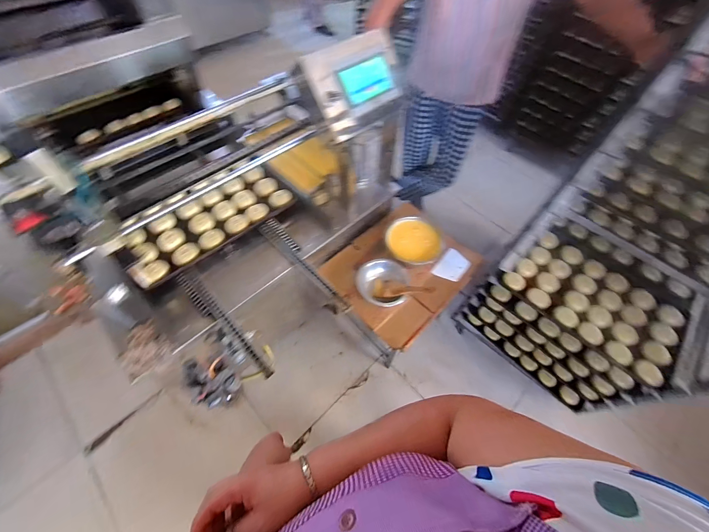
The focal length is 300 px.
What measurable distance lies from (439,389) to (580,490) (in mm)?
1307

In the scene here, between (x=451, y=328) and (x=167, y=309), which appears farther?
(x=451, y=328)

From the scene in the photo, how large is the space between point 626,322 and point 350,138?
1.162 metres

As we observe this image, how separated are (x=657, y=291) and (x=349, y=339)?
1260mm

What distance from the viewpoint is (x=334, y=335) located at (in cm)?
151.2

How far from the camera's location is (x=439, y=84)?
1.204m

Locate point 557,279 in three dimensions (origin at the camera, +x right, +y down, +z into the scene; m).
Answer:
(0.766, 0.053, 1.128)

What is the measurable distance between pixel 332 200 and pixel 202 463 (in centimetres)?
119.6

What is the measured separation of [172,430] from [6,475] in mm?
595

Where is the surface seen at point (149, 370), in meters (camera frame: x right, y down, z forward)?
(-0.557, 0.285, 0.813)

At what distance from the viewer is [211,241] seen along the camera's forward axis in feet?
3.248

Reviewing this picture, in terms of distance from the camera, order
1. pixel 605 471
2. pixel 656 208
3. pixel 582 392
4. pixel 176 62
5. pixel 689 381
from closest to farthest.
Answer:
pixel 605 471 < pixel 689 381 < pixel 656 208 < pixel 582 392 < pixel 176 62

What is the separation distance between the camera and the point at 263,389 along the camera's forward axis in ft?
4.467

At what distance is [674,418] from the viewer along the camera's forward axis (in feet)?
4.577

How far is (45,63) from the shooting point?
1.237 metres

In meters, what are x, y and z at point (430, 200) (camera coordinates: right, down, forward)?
(0.564, -0.492, 2.225)

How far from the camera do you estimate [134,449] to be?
1227mm

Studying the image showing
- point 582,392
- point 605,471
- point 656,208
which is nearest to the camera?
point 605,471

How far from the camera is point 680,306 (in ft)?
3.552

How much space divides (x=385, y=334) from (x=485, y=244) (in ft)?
4.216

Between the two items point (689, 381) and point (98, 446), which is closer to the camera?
point (689, 381)

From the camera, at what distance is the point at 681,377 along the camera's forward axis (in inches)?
33.55

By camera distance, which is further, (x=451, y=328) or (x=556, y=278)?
(x=451, y=328)
